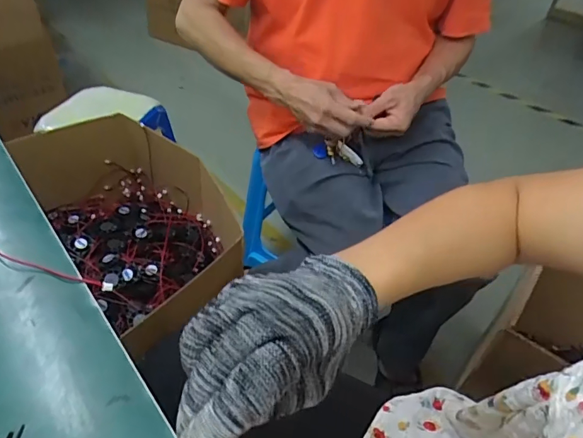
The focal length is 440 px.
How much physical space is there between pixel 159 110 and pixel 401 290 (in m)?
1.066

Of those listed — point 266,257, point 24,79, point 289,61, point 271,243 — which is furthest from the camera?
point 24,79

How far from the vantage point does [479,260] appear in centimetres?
33.5

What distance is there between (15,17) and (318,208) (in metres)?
1.561

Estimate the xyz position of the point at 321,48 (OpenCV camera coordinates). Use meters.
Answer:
(0.053, -0.302, 0.783)

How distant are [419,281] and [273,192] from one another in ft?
1.704

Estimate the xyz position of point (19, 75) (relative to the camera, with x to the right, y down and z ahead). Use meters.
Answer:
(-1.104, -0.583, 1.711)

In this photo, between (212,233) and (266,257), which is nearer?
(212,233)

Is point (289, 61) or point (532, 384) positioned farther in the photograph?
point (289, 61)

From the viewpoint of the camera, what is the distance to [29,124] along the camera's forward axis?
5.952 ft

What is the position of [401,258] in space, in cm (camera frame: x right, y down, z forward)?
(7.4, 2.7, 29.9)

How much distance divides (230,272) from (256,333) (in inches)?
18.38

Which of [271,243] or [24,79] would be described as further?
[24,79]

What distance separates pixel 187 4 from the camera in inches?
31.34

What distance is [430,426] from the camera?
434 millimetres

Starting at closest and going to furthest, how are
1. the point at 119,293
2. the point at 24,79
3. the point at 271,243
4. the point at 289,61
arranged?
the point at 119,293
the point at 289,61
the point at 271,243
the point at 24,79

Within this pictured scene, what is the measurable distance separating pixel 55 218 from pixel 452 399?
2.818ft

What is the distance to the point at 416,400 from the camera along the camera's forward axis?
1.507ft

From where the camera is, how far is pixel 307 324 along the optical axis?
19.8cm

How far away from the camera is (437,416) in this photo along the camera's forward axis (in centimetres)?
44.6

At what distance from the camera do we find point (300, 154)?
797mm

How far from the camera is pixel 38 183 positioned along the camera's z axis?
3.030 ft

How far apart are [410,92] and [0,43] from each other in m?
1.659
